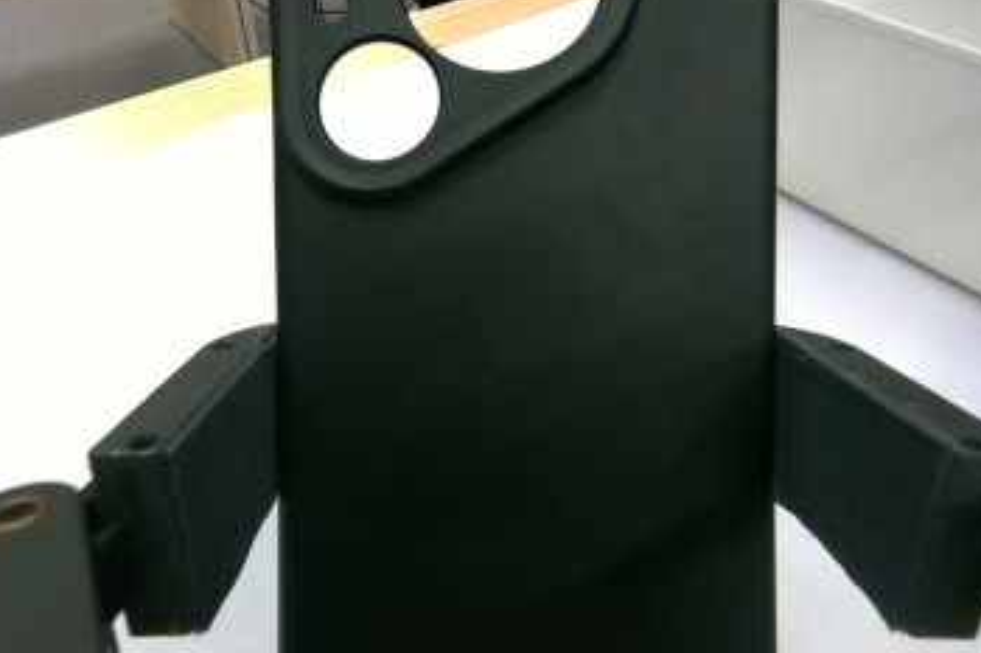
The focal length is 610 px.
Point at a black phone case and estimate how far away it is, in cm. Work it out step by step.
Pixel: (525, 267)
Edges: (281, 316), (772, 316)
Apparent size = 772 − 281 = 491 px
Real size ≈ 6.9 cm
Depth = focal length × real size / apparent size = 610 × 6.9 / 491 = 8.6 cm
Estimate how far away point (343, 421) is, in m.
0.088
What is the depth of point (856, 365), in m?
0.075
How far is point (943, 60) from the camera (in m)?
0.240
